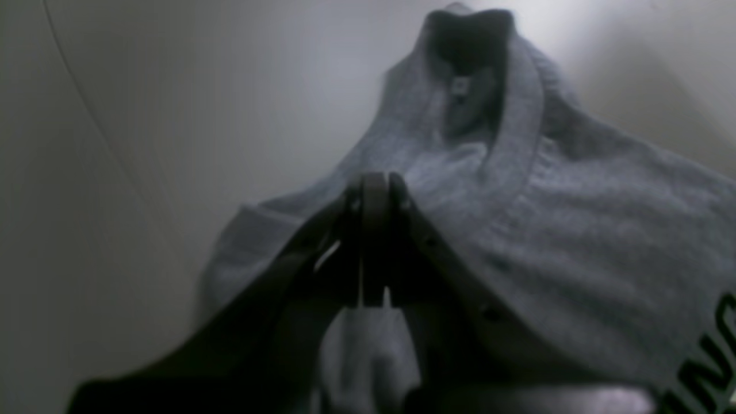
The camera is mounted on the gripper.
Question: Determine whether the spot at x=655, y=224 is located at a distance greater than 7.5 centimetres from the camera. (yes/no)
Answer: yes

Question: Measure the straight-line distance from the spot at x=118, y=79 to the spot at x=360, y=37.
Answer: 12.7 centimetres

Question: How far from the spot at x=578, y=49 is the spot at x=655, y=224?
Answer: 11.1 centimetres

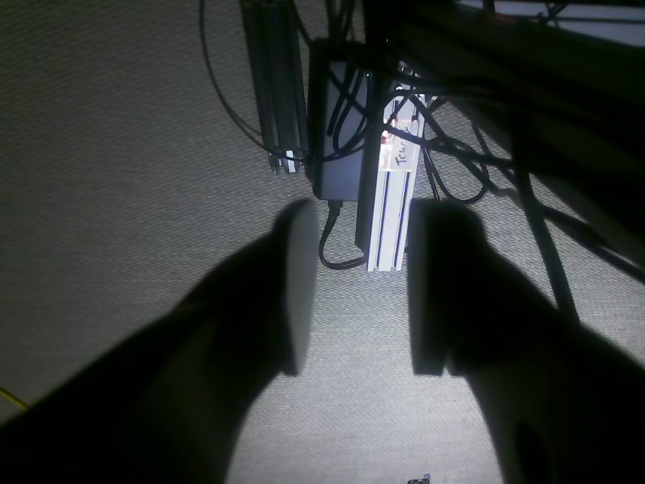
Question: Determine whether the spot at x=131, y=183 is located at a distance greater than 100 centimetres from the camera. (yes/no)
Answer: no

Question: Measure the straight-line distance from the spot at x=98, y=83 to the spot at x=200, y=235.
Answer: 27.6 centimetres

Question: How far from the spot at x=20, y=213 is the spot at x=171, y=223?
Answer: 24.1 centimetres

